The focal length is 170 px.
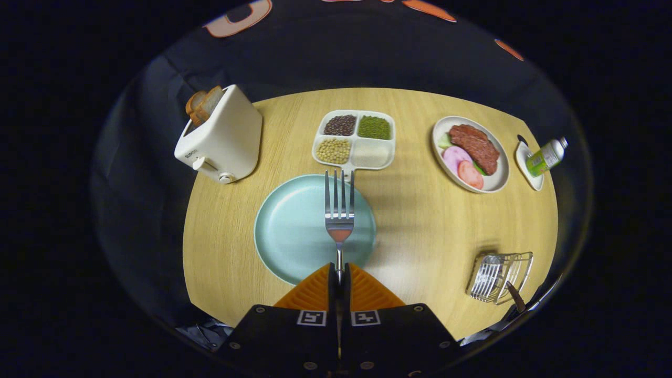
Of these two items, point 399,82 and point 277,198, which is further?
point 399,82

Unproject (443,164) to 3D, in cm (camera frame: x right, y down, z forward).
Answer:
(19.6, -6.8, 28.0)

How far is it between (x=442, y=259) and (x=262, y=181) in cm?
40.2

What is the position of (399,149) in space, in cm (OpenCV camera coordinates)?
(12.3, -10.9, 33.1)

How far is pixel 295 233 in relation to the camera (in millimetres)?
293

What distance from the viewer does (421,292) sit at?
0.773 feet

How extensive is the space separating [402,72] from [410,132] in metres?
0.28

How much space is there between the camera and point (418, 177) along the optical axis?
30.4 cm

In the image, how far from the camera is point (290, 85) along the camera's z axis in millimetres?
508

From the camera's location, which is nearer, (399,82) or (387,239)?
(387,239)

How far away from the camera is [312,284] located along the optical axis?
103 mm

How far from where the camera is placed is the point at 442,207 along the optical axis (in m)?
0.28

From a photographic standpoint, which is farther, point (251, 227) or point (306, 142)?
point (306, 142)

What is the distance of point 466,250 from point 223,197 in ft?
1.79

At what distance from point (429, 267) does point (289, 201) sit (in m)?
0.29

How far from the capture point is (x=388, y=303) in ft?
0.26

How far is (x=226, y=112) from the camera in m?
0.23

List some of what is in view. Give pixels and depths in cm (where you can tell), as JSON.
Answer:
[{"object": "bottle", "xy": [546, 156]}, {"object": "dark handle", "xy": [516, 296]}, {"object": "silver fork", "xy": [339, 226], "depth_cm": 15.4}, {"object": "white toaster", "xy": [221, 139], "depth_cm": 23.1}, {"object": "wire cutlery holder", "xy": [499, 275]}, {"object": "pale blue round plate", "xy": [294, 231], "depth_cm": 29.5}]
